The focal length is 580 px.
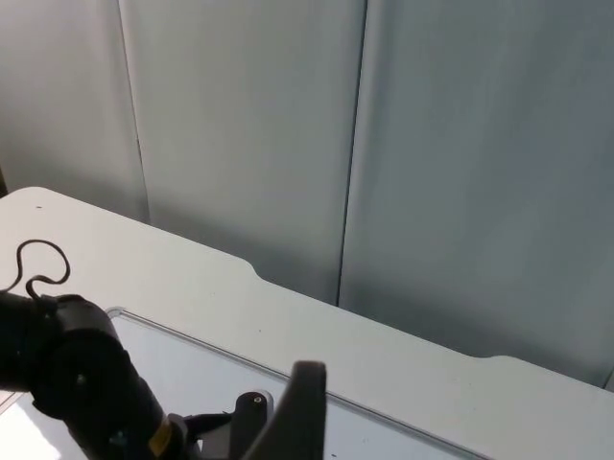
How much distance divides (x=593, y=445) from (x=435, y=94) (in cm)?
46.0

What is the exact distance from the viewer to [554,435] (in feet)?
2.339

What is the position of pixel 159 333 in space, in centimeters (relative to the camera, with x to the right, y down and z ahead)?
(-20.0, 11.9, 80.3)

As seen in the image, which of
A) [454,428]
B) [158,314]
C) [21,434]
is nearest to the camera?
[21,434]

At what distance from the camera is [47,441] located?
652mm

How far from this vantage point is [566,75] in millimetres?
610

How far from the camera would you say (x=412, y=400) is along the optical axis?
74.2 centimetres

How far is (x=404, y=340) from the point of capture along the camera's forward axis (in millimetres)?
830

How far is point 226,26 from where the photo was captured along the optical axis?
0.774 meters

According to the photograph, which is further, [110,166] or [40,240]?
[110,166]

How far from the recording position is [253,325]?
0.833 metres

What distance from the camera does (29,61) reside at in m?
0.997

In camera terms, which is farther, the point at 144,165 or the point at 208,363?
the point at 144,165

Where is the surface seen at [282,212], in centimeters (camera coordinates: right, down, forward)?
(-3.7, -5.5, 91.1)

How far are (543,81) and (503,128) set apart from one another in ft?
0.220

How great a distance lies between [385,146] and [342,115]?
0.224ft

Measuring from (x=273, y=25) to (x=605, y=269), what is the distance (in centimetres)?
50.6
